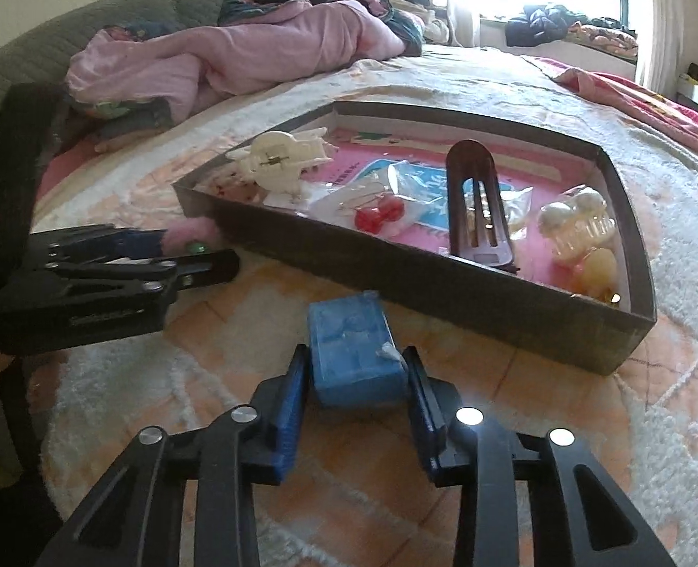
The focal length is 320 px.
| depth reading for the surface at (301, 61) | 64 cm |
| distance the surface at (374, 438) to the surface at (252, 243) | 13 cm |
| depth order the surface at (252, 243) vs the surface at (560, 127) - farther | the surface at (560, 127) |
